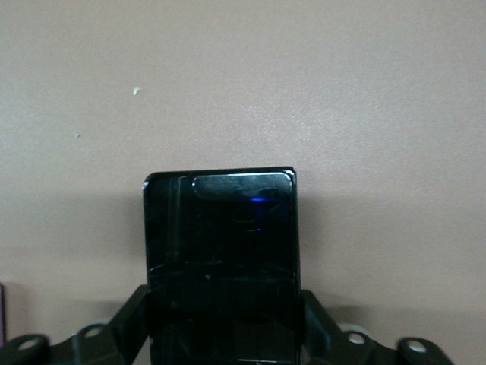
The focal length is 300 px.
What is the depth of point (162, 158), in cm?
14.3
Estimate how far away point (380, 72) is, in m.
0.14
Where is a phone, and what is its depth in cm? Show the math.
Location: (222, 237)
Edge pixels: (147, 271), (299, 265)
Size in the image = sqrt((299 - 147)^2 + (271 - 265)^2) = 152 px
Real size: about 6.9 cm
Depth = focal length * real size / size in the image = 300 * 6.9 / 152 = 13.6 cm
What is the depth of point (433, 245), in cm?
13.8
